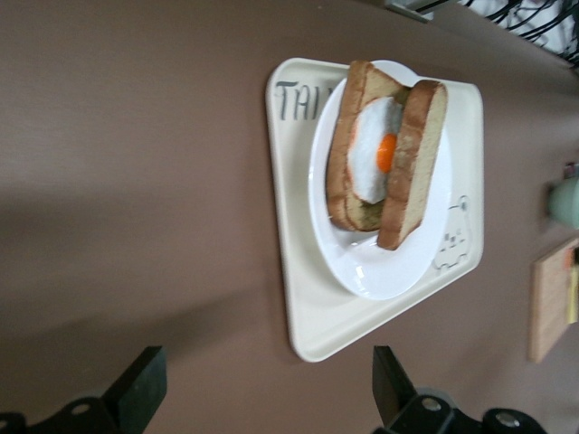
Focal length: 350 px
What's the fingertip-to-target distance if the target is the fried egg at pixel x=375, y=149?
7.6 inches
